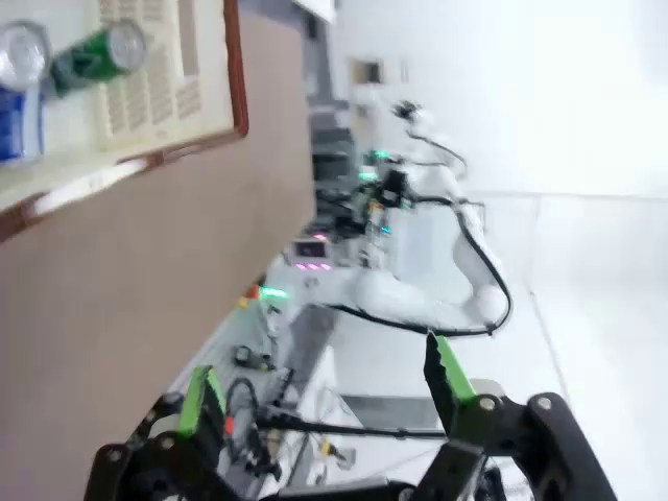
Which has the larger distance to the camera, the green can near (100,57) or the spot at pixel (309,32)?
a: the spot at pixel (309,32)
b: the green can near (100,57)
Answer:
a
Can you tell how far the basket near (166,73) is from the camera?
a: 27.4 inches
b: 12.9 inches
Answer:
b
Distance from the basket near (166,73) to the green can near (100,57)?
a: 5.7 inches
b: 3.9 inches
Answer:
b
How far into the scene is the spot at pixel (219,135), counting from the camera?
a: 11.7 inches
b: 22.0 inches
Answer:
a
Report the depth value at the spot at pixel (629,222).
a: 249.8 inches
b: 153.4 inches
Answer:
b
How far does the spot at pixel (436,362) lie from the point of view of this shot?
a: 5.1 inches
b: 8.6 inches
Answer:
a
